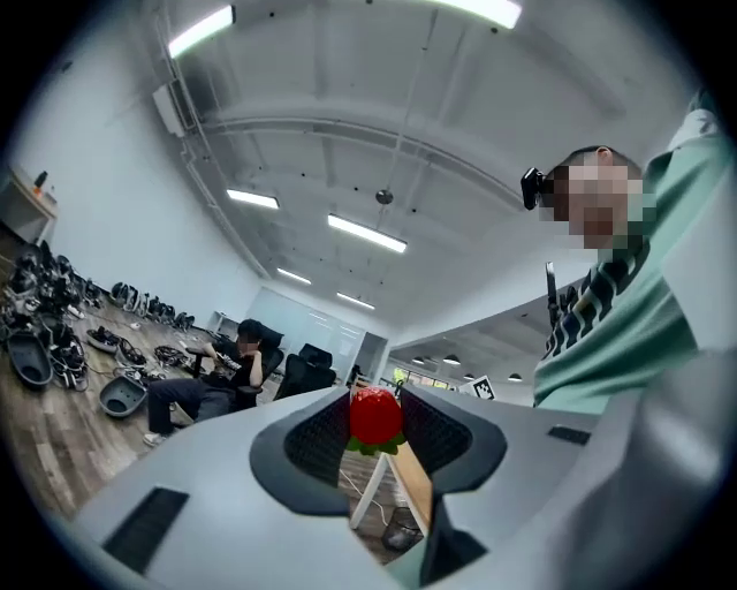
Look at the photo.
* **true distance pixel [454, 184] to pixel [313, 157] (m):** 2.23
* **pixel [447, 318] minus pixel [352, 168] depth (m):** 0.71
* **estimated depth of pixel [313, 157] (m):** 2.30
* **pixel [454, 184] distance from lens (m):** 2.05
* **viewer distance to pixel [335, 302] (m):** 6.16
* **farther one between pixel [508, 307] and pixel [454, 242]:** pixel [454, 242]
* **pixel [447, 318] to pixel [352, 168] dist (m):** 3.03
